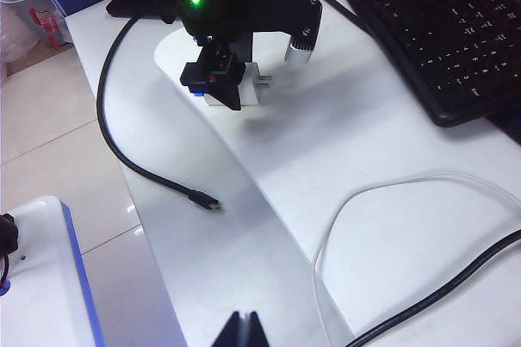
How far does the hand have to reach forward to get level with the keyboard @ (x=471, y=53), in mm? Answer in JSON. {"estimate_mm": 355}
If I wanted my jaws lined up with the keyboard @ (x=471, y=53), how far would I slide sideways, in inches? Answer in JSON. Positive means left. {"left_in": -7.9}
